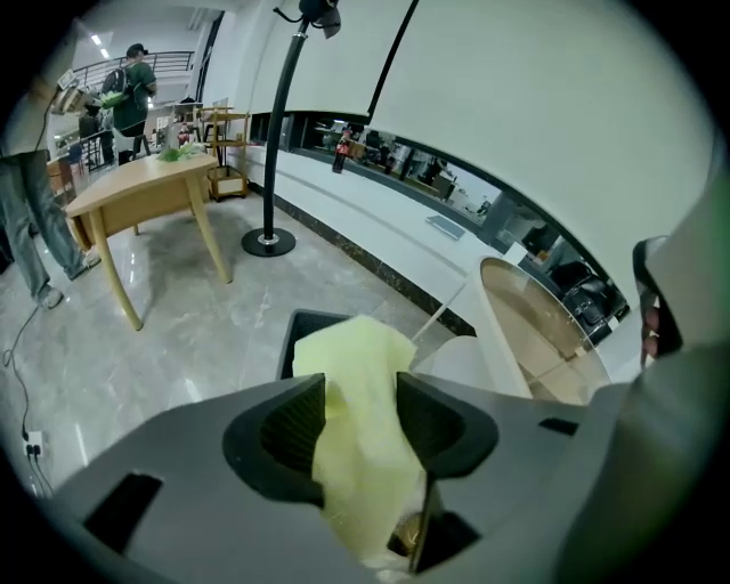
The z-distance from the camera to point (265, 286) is 0.664 m.
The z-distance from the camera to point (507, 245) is 0.732 m.
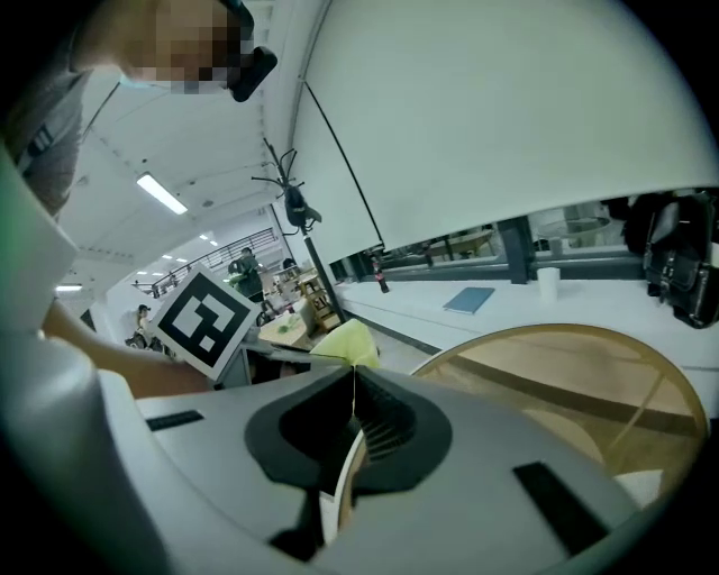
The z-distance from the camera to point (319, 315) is 2.548 m.
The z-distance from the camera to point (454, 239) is 1.609 m.
